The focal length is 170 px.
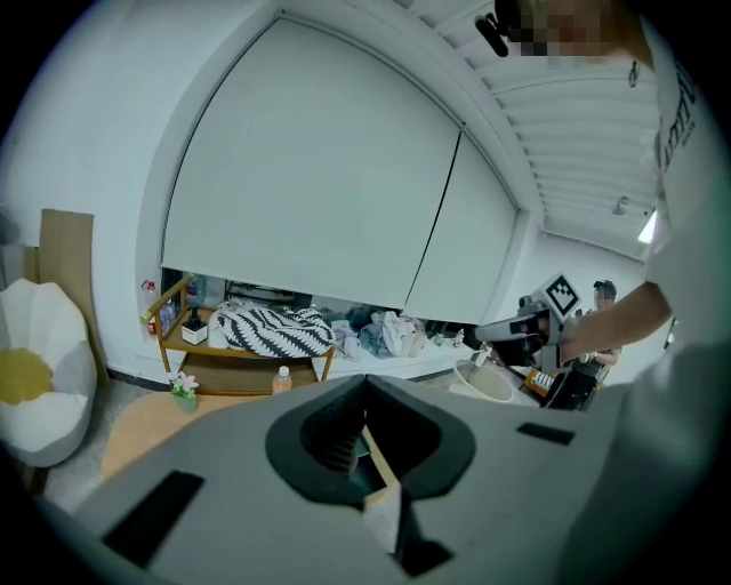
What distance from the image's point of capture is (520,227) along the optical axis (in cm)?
209.0

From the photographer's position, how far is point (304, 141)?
767 mm

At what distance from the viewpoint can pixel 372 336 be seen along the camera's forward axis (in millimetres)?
1431

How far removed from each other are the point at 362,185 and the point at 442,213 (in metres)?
0.794

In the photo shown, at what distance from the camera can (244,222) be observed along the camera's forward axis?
79.1 cm

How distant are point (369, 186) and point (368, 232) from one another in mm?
306

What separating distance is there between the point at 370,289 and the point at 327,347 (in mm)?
693

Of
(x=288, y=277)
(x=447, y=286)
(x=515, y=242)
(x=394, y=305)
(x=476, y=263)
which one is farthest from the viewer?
(x=515, y=242)

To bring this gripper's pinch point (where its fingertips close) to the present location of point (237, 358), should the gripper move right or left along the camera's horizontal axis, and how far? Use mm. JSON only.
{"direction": "left", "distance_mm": 698}

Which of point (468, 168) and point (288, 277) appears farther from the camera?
point (468, 168)

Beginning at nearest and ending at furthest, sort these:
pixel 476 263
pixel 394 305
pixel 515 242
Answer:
pixel 394 305
pixel 476 263
pixel 515 242

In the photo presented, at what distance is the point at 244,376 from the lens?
26.60 inches

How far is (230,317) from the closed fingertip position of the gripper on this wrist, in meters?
0.697

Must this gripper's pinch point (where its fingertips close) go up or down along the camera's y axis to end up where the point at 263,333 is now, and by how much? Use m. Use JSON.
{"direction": "down", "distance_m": 0.095}

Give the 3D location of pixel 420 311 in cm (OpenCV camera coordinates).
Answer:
(54.5, 19.3, 166.7)

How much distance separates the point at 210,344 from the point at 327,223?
2.826ft

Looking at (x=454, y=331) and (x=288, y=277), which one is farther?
(x=454, y=331)

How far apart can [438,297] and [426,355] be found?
0.618m

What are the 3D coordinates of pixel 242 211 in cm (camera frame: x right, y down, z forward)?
(-66.3, -43.2, 76.7)

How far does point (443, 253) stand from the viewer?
154.7 cm

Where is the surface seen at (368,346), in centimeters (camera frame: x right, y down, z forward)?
(2.0, 46.6, 142.5)

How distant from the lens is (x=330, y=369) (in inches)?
44.63

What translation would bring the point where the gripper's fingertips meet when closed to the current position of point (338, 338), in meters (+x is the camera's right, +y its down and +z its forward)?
(-0.212, 0.297, 1.148)

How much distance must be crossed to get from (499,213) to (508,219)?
37.6 centimetres

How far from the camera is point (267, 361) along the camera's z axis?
33.00 inches

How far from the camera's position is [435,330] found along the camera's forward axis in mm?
2143

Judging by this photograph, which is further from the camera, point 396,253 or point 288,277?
point 396,253
